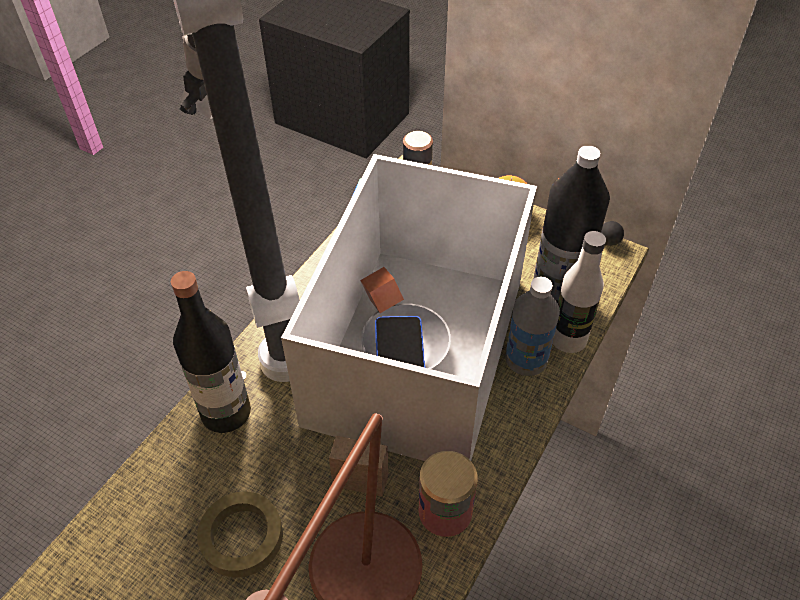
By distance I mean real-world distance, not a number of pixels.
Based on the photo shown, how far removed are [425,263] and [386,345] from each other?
23.9 cm

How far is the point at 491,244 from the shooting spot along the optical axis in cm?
129.9

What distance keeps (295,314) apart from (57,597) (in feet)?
1.563

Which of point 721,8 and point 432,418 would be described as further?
point 721,8

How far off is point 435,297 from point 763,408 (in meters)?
1.430

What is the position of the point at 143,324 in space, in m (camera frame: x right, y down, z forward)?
(-0.820, 0.078, 2.509)

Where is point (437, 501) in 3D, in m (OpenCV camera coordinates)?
(0.047, 0.253, 0.985)

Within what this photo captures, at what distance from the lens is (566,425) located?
2264 mm

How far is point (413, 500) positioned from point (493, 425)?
0.171m

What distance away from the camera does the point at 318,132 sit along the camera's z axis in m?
3.065

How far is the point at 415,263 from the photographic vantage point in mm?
1383

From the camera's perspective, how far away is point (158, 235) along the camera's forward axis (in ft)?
9.074

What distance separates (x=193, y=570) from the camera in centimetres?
103.6

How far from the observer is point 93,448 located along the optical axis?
7.289 feet

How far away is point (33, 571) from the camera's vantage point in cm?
103.6

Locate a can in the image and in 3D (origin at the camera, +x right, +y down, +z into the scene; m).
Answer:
(447, 493), at (0.060, 0.243, 0.986)

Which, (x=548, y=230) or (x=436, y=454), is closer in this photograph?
(x=436, y=454)

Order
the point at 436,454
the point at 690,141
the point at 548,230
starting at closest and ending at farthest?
the point at 436,454 < the point at 548,230 < the point at 690,141
